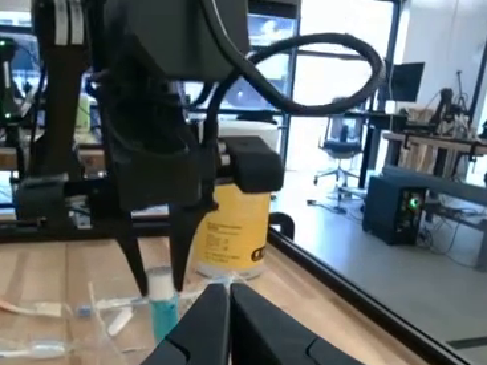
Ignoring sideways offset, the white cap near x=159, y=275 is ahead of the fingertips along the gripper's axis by 17.1 cm.
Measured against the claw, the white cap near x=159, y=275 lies left.
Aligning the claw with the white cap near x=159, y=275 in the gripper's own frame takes 3.4 cm left and 7.6 cm down.
